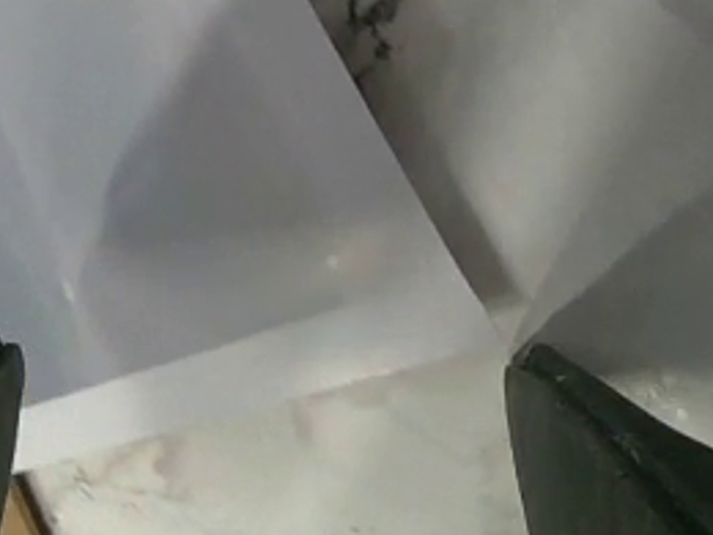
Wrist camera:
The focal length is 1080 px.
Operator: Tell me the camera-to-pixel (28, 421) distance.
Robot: 20.0 cm.
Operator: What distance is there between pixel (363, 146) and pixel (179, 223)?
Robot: 3.5 cm.
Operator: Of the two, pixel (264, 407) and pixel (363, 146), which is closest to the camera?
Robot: Pixel (363, 146).
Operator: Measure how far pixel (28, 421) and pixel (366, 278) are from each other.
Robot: 8.1 cm.
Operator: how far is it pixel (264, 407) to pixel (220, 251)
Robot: 3.0 cm.
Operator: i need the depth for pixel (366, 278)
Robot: 15.8 cm.
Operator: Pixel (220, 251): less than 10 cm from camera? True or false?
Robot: False.
